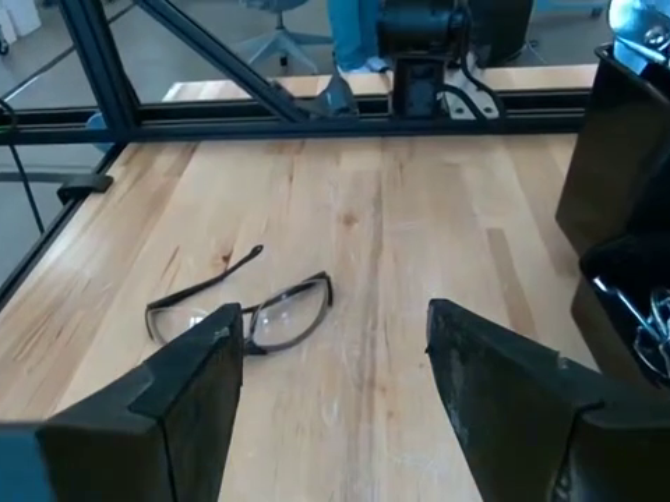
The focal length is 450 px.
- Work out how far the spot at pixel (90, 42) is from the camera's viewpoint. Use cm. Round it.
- Approx. 47 centimeters
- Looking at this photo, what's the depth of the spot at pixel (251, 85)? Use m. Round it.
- Approx. 0.50 meters
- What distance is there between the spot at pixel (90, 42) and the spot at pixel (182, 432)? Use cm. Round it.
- Approx. 54 centimeters
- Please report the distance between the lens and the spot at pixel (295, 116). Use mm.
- Approx. 523 millimeters
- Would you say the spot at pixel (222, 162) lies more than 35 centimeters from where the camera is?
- Yes
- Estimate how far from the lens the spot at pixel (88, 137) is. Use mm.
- Approx. 547 millimeters
